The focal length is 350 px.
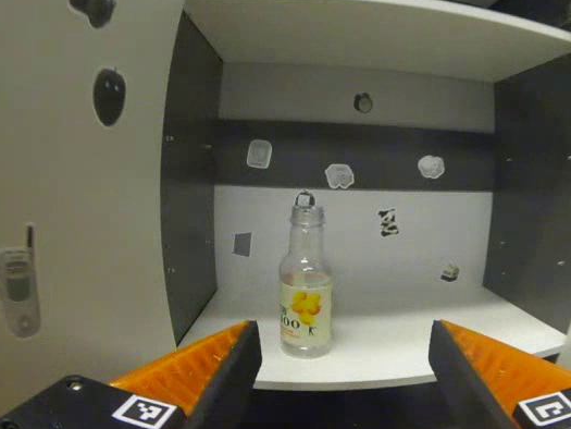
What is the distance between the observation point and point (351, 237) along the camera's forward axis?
570mm

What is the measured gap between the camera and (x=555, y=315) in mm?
344

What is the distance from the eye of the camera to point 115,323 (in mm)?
227

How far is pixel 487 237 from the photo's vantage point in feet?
1.803

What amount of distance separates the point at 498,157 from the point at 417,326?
1.135ft

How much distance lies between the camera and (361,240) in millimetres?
569

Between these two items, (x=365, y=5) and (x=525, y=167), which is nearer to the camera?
(x=365, y=5)

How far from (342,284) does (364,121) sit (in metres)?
0.317

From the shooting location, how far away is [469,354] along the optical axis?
4.47 inches

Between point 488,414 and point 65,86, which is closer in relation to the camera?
point 488,414

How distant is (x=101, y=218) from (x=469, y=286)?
0.602m

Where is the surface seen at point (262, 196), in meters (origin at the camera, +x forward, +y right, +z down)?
(0.567, -0.038, -0.033)

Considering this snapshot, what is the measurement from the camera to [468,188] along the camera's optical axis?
53.6cm

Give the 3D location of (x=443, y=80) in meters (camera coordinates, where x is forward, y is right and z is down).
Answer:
(0.505, 0.264, -0.258)

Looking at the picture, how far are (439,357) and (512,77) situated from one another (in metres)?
0.530

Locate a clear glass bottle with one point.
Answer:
(306,284)

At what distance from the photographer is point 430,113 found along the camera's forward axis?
51.9cm

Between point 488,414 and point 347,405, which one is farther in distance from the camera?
point 347,405
